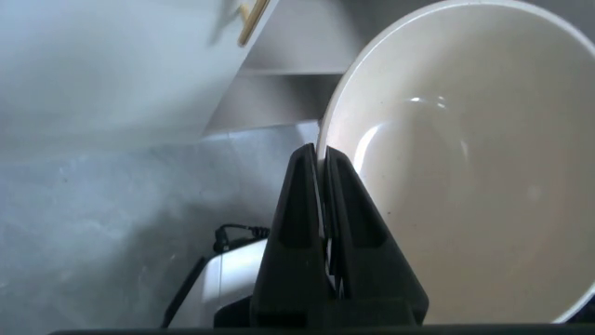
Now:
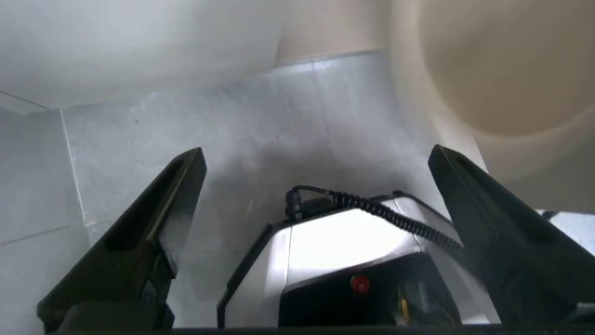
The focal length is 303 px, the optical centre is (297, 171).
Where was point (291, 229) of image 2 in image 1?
[221, 257]
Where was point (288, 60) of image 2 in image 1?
[212, 132]
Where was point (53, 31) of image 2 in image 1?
[52, 109]
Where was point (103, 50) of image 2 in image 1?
[79, 122]
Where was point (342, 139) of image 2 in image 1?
[253, 192]
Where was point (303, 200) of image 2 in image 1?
[228, 237]
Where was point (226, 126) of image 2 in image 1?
[154, 183]
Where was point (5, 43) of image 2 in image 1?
[5, 115]
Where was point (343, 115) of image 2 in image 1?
[253, 174]
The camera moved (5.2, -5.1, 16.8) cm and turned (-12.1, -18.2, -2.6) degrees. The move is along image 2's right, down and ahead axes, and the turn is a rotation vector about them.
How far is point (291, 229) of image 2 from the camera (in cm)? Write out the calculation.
Match in image 1: (221, 257)
Lens distortion: small
With the camera's turn undone = (221, 257) rotated by (12.1, 18.2, 2.6) degrees = (318, 188)
Disparity in y = 188 - 229 = -41 px
Pixels from centre = 188 - 171 = 17 px
Depth = (focal length * move down - pixels from centre * move ahead) / disparity = (303 * (-5.1) - 17 * 16.8) / (-41) = (-1545.3 - 285.6) / (-41) = -1830.9 / (-41) = 44.7 cm
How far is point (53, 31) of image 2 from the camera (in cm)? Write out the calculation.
Match in image 1: (52, 109)
Lens distortion: small
With the camera's turn undone = (52, 109) rotated by (12.1, 18.2, 2.6) degrees = (176, 47)
Disparity in x = 176 - 53 = 123 px
Pixels from centre = 176 - 297 = -121 px
Depth = (focal length * move right - pixels from centre * move ahead) / disparity = (303 * 5.2 - (-121) * 16.8) / 123 = (1575.6 - (-2032.8)) / 123 = 3608.4 / 123 = 29.3 cm
